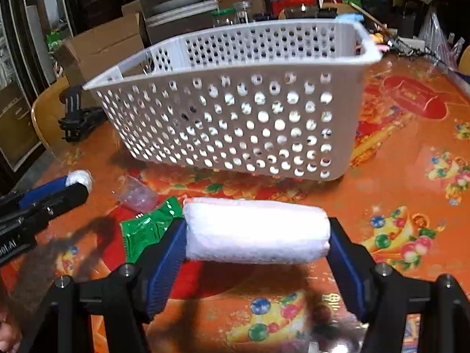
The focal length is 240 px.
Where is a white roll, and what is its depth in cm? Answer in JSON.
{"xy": [225, 230], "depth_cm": 10.5}
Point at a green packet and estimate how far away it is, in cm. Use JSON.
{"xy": [143, 230], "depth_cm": 19.5}
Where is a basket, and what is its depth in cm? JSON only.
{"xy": [267, 98], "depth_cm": 16.4}
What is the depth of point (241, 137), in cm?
19.7
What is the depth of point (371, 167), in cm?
23.0
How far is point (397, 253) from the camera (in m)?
0.153
